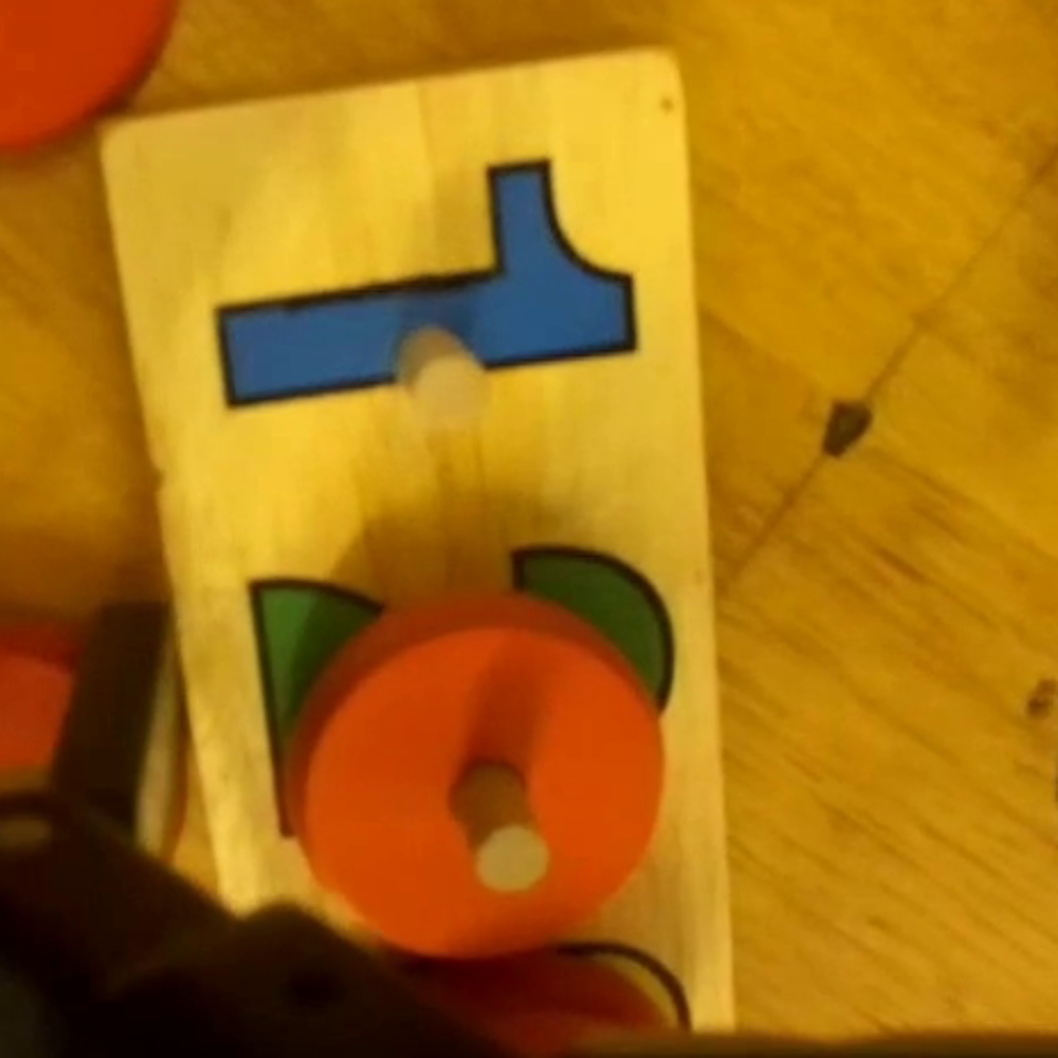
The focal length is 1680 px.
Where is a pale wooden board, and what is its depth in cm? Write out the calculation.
Pixel: (314, 193)
Endpoints: (170, 568), (706, 536)
Span in pixels = sqrt((706 - 170)^2 + (568 - 536)^2) = 537 px
True span ≈ 5.1 cm
Distance = focal length * true span / span in pixels = 1680 * 5.1 / 537 = 16.0 cm
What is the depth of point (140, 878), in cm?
11.1
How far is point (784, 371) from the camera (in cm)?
17.1
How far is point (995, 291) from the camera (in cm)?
17.1
